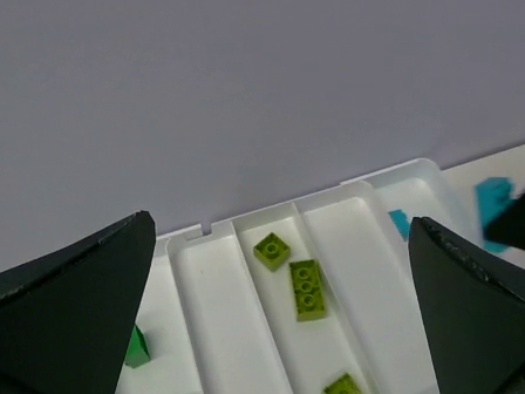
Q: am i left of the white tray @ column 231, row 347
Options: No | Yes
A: No
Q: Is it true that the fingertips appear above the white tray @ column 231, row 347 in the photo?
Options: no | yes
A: yes
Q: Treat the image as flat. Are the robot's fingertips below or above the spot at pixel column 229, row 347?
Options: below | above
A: above
